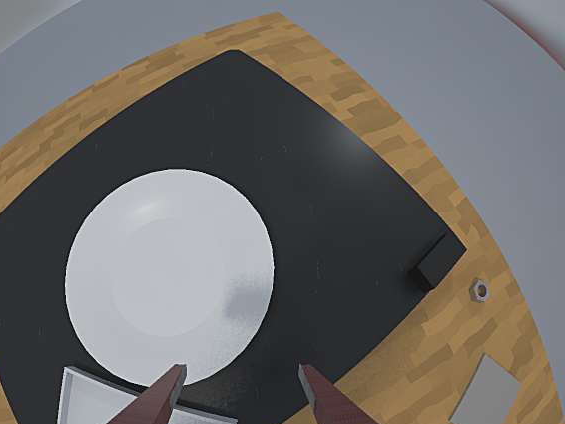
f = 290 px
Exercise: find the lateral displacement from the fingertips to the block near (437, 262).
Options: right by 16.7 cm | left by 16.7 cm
right by 16.7 cm
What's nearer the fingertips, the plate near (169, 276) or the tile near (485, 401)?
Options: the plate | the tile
the plate
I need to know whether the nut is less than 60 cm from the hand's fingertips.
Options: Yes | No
Yes
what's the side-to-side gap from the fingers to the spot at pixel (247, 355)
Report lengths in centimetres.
Right by 0.3 cm.
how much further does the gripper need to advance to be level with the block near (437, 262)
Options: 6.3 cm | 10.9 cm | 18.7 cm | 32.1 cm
6.3 cm
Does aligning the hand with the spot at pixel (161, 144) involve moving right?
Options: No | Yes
No
